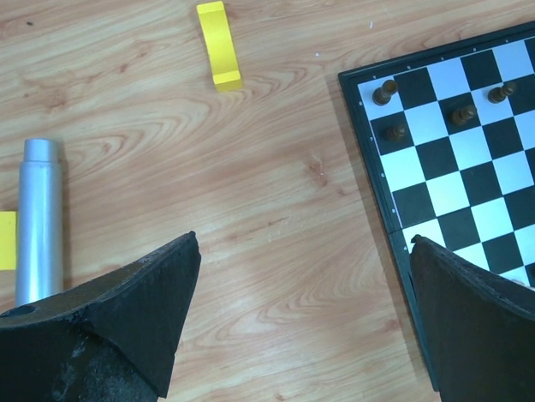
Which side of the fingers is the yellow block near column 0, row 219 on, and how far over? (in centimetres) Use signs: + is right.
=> -26.6
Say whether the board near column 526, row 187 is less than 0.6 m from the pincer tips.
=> Yes
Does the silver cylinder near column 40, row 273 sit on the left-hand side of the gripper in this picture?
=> Yes
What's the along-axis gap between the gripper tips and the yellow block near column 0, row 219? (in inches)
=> 4.1
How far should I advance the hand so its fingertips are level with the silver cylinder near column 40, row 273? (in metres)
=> 0.064
